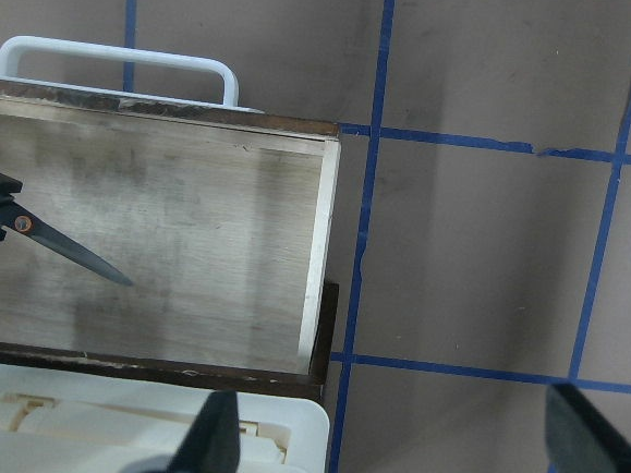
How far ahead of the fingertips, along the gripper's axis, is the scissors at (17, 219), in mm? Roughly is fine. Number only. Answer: 151
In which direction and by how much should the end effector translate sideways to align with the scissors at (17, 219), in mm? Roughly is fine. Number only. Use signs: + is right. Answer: -215
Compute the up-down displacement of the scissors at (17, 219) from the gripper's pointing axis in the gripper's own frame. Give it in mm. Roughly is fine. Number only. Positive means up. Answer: 40
